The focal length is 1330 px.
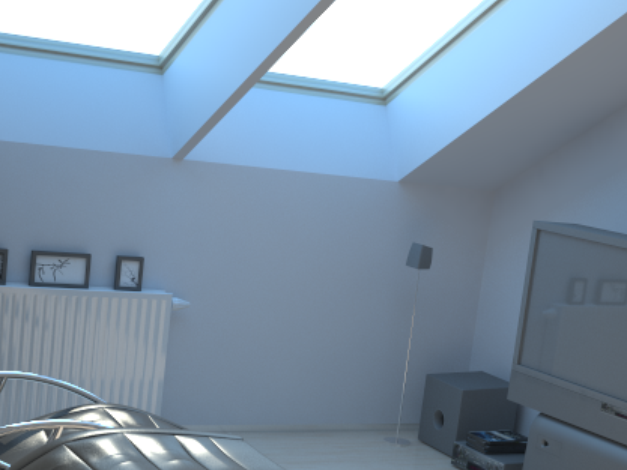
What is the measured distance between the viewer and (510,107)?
6972 mm

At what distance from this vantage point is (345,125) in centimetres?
780

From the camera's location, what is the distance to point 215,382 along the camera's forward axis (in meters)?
7.48

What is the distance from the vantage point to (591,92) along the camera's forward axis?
22.6ft

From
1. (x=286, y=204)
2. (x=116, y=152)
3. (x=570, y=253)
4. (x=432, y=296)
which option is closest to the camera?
(x=570, y=253)

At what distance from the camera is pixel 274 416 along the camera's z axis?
767 cm

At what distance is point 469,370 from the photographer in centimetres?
823

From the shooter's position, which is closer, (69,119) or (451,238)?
(69,119)

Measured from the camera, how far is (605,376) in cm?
633

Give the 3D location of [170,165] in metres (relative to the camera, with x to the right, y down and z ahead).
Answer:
(-0.75, -0.36, 7.19)

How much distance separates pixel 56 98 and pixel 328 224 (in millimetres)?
1651

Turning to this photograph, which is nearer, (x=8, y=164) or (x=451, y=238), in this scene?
(x=8, y=164)

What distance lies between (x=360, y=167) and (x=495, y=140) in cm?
83

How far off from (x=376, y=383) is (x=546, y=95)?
2103 millimetres

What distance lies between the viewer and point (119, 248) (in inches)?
280

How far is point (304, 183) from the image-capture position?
24.8ft

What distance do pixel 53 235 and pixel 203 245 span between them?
0.82m

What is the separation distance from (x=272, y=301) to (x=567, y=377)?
1833 mm

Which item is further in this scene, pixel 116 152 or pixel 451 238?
pixel 451 238

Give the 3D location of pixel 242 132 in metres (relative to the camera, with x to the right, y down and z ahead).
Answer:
(-0.38, -0.55, 7.46)

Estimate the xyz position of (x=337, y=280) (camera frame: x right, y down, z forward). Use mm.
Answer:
(140, 261, 7728)

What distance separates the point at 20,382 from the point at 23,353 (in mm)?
148

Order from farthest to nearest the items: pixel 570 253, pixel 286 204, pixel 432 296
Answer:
1. pixel 432 296
2. pixel 286 204
3. pixel 570 253
